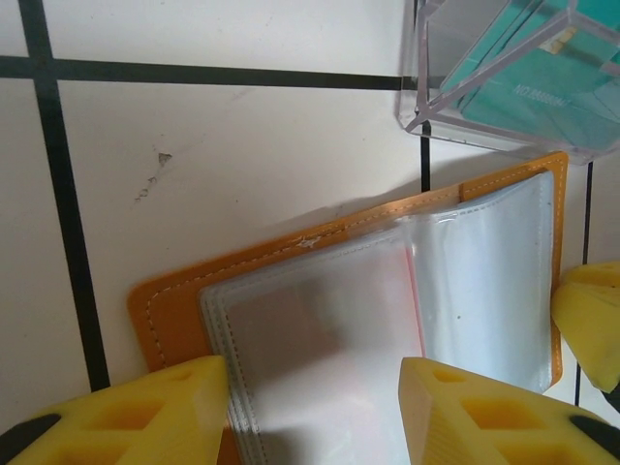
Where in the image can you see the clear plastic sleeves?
[320,321]

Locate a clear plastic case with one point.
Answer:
[431, 78]

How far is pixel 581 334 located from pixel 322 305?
109mm

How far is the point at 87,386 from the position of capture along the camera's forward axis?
0.08m

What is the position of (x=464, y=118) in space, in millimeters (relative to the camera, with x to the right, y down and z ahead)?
(49, -36, 118)

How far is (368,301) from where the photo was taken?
0.11 m

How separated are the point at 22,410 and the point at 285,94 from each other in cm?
9.2

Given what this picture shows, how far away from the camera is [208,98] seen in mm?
89

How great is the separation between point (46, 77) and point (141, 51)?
0.062ft

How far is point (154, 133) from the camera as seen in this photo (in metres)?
0.08

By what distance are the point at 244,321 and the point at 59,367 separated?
0.04m

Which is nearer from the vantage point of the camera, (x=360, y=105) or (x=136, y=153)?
(x=136, y=153)

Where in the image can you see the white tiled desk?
(242,135)

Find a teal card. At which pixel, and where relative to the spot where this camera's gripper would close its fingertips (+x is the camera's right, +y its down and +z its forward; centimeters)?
(523, 87), offset (5.8, -7.5, 1.2)

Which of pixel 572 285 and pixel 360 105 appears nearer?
pixel 360 105

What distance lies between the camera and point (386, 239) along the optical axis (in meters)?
0.11

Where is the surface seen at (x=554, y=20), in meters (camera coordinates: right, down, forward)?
(0.051, -0.045, 0.079)

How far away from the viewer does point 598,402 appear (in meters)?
0.20

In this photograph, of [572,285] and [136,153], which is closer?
[136,153]

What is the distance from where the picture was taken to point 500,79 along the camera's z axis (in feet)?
0.33

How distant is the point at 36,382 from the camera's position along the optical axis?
80 millimetres
